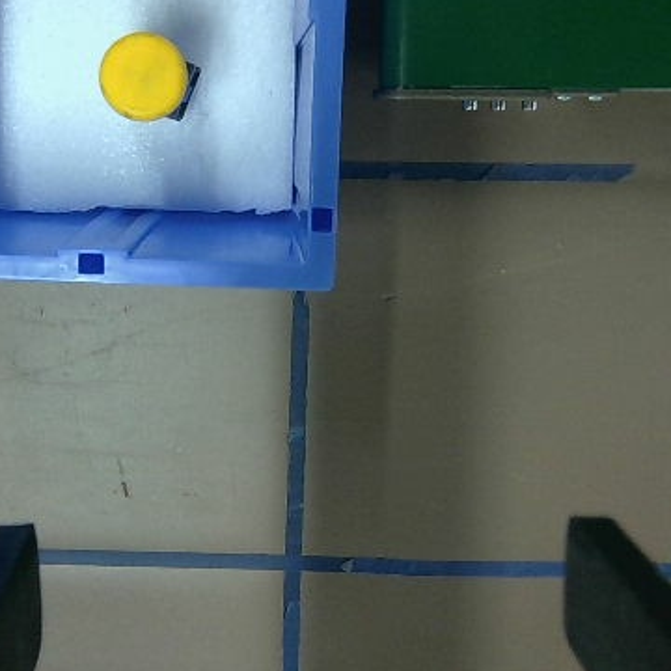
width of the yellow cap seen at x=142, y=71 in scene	1.5 in
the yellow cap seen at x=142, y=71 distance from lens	14.8 in
